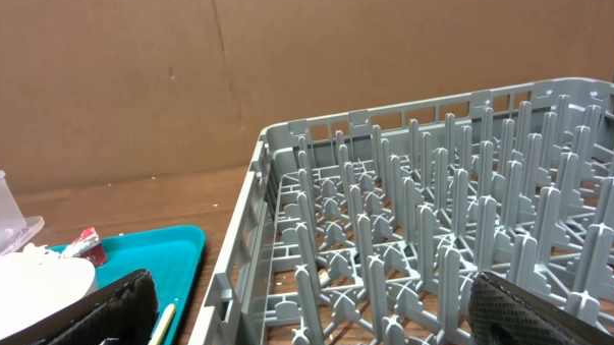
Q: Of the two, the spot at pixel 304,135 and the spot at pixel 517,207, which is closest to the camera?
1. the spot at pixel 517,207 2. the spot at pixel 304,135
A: 1. the spot at pixel 517,207
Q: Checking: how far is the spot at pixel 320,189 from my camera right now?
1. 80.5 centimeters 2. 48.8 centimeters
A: 2. 48.8 centimeters
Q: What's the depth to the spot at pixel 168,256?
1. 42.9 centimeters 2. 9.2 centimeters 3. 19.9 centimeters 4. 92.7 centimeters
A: 1. 42.9 centimeters
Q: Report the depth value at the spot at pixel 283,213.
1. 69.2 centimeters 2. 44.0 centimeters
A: 2. 44.0 centimeters
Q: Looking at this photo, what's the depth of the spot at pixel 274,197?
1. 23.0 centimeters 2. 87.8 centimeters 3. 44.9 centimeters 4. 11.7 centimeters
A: 3. 44.9 centimeters
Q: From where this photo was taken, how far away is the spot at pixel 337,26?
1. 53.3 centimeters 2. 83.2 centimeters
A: 1. 53.3 centimeters
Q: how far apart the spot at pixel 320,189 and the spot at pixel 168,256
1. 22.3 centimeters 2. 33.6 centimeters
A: 1. 22.3 centimeters
